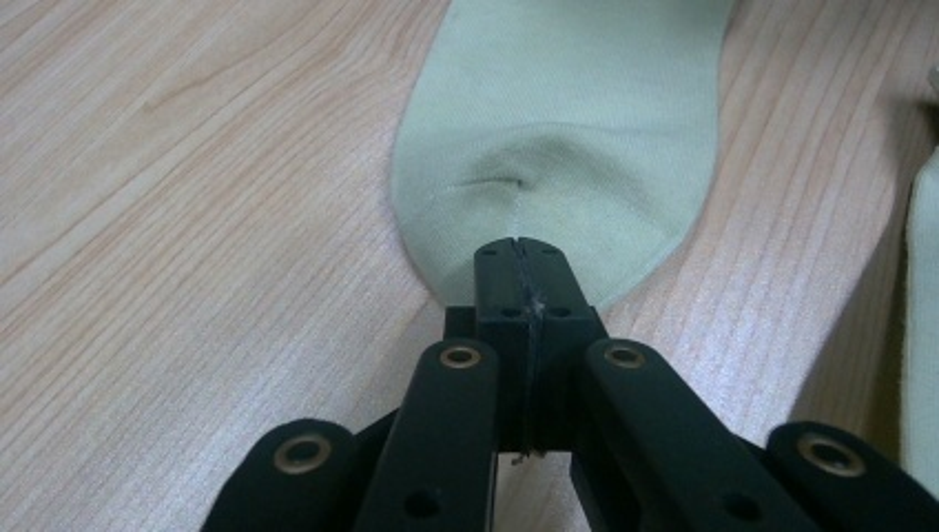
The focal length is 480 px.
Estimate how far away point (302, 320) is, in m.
0.11
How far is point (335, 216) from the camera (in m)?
0.12
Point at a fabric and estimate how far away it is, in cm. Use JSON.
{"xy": [556, 145], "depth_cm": 11.2}
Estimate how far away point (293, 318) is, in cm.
11.2
